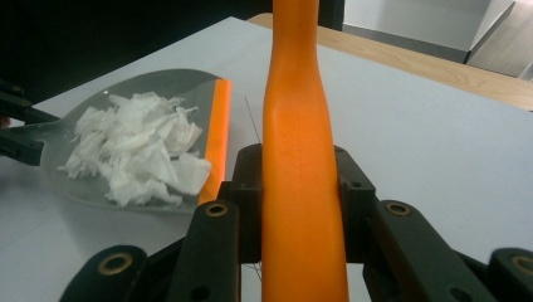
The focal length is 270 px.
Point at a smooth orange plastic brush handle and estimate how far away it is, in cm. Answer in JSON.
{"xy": [304, 258], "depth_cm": 7.2}
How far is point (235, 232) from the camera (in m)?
0.064
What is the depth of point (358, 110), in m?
0.330
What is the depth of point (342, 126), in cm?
31.4
